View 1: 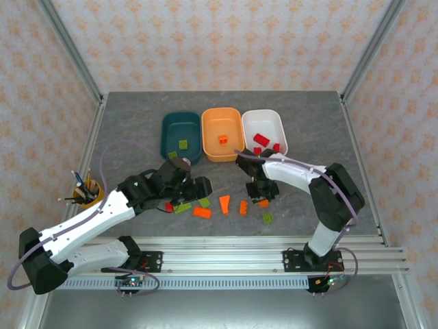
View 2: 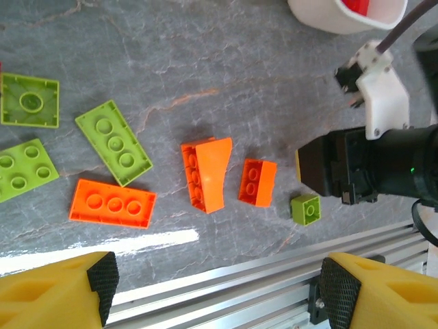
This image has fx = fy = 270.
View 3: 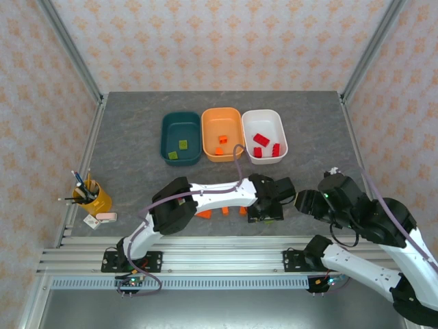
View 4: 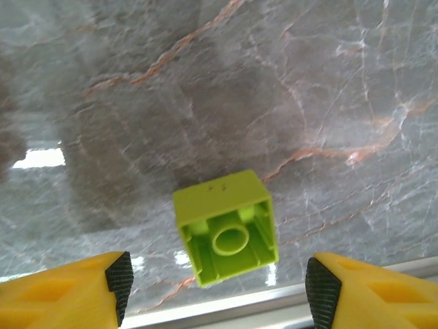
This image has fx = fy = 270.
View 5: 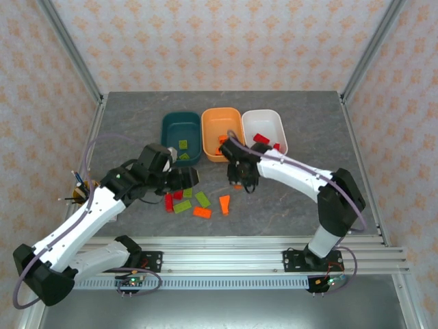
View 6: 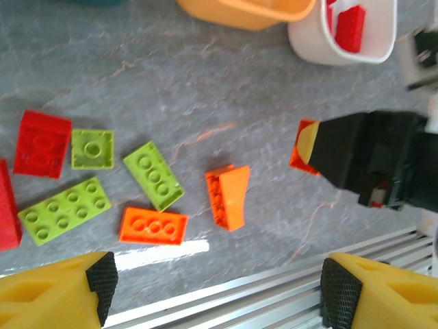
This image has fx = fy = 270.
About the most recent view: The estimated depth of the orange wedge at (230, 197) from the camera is 285mm.
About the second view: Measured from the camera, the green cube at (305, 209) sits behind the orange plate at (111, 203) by 117mm.
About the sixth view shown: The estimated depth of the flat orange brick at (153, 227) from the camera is 266mm.
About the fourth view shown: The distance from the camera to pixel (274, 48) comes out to 88mm.
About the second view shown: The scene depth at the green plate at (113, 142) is 217mm.
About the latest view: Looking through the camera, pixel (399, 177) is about 167mm away.
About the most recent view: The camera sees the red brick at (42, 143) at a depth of 201mm.
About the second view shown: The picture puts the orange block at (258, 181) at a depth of 279mm.
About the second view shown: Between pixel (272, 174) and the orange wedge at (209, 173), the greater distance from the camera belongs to pixel (272, 174).
